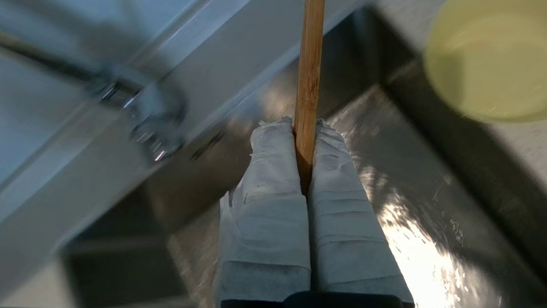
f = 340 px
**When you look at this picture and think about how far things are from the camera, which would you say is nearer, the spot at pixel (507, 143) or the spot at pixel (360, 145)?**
the spot at pixel (507, 143)

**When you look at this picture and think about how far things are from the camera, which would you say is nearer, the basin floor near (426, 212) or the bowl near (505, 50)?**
the bowl

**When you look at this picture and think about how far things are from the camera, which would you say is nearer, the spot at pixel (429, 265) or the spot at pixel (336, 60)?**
the spot at pixel (336, 60)

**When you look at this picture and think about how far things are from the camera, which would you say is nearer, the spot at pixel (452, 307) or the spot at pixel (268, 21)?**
the spot at pixel (268, 21)

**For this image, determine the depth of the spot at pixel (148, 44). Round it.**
about 38 cm

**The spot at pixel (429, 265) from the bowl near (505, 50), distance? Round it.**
about 34 cm

